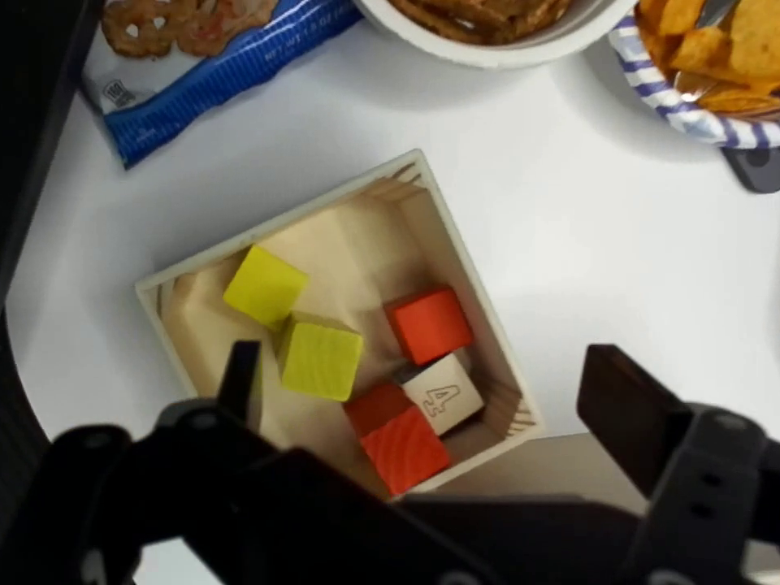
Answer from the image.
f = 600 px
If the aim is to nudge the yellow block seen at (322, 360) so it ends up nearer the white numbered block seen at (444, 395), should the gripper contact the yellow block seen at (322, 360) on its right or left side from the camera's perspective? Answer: Left
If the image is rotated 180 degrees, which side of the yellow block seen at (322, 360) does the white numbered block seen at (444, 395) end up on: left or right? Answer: Left
